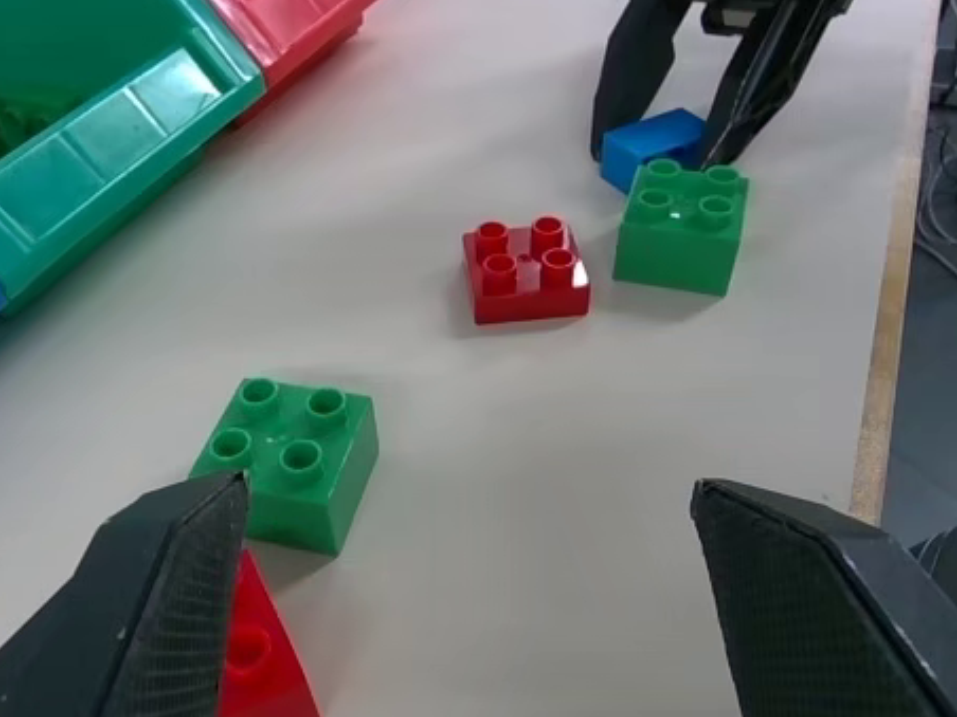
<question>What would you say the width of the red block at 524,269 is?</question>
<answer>About 0.031 m</answer>
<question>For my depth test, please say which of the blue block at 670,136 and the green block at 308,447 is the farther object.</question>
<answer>The blue block</answer>
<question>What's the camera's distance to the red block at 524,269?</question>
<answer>About 0.233 m</answer>
